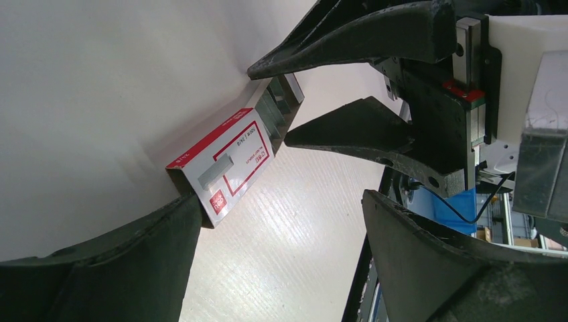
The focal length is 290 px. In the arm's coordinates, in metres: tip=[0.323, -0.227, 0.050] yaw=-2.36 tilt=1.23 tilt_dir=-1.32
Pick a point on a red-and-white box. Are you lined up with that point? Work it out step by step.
Red-and-white box: pixel (222, 164)
Spot straight below the gripper: (282, 197)
Gap right in the image ≈ -0.013 m
Gap up in the image ≈ 0.017 m
Image right, in the arm's axes = (cos(yaw), sin(yaw)) = (cos(-2.36), sin(-2.36)) = (-0.710, -0.704)
Image up, in the arm's axes = (-sin(yaw), cos(yaw)) = (0.704, -0.710)
Move = gap right × image right + gap up × image up = -0.013 × (-0.710, -0.704) + 0.017 × (0.704, -0.710) = (0.021, -0.003) m
Target = tip + move = (0.323, -0.227) + (0.021, -0.003) = (0.344, -0.230) m
Length of the move = √(0.021² + (-0.003)²) = 0.021 m
Lined up (within 0.02 m)? 0.021 ≥ 0.02, so no
